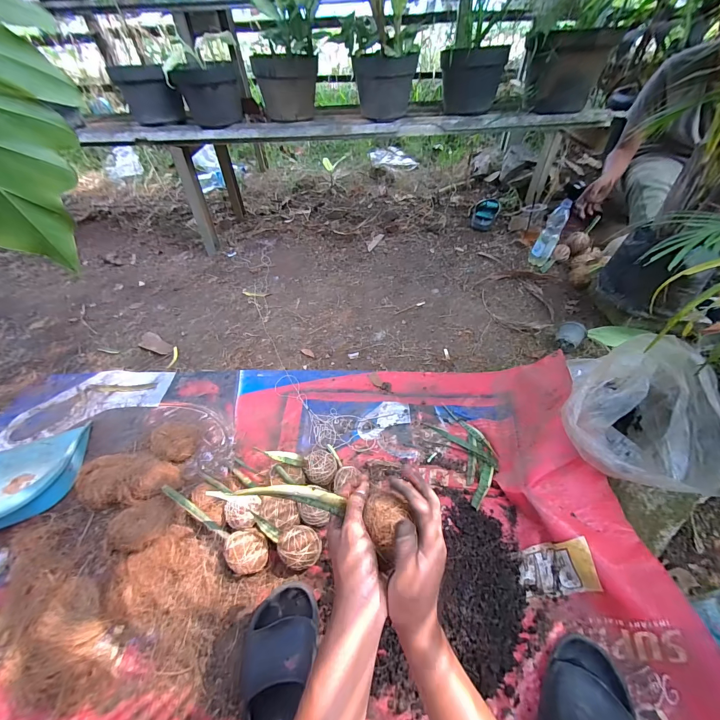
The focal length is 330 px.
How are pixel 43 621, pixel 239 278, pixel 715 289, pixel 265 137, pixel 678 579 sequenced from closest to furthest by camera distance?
1. pixel 715 289
2. pixel 43 621
3. pixel 678 579
4. pixel 265 137
5. pixel 239 278

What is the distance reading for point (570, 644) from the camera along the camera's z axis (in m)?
0.51

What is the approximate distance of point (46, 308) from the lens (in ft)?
3.91

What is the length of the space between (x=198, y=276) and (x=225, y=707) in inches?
49.93

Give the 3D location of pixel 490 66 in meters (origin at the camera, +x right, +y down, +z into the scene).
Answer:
(0.410, -0.919, 1.023)

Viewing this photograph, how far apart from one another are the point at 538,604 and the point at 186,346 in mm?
1076

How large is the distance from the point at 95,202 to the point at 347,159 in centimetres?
144.7

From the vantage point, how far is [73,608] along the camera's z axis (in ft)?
1.75

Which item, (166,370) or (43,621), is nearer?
(43,621)

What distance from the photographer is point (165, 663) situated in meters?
0.52

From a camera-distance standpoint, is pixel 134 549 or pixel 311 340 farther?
pixel 311 340

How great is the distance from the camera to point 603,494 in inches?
23.48

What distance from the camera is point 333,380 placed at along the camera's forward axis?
2.979 ft

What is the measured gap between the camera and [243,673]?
19.52 inches

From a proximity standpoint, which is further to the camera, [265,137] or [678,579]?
[265,137]

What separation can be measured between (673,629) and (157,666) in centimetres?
78.3

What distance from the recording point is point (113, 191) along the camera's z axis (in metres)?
1.91

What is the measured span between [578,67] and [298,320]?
1.16 meters

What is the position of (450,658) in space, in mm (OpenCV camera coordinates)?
(82, 270, 296)

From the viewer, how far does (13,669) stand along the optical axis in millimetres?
489

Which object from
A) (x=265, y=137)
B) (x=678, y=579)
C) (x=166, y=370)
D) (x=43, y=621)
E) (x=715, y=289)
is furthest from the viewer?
(x=265, y=137)

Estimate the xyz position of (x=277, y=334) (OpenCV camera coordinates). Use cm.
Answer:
(-26.7, -8.1, 105.0)

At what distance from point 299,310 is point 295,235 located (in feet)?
1.81
